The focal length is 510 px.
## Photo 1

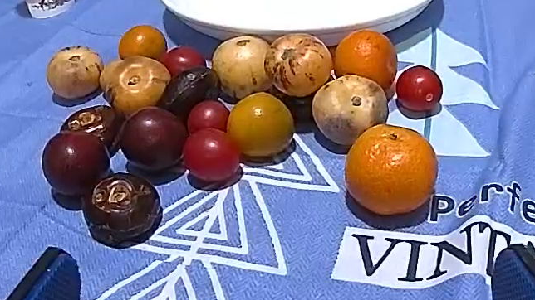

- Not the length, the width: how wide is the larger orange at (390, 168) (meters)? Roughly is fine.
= 0.05
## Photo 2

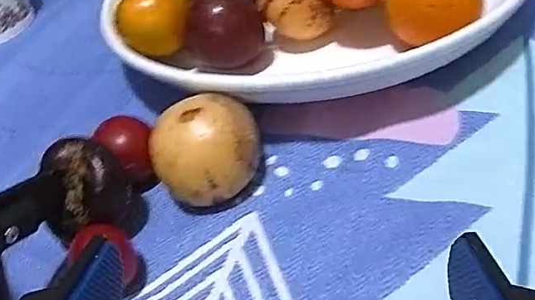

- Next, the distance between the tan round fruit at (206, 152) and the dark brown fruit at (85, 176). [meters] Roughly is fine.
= 0.05
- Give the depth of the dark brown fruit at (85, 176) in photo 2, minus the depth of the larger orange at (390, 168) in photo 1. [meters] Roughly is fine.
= -0.06
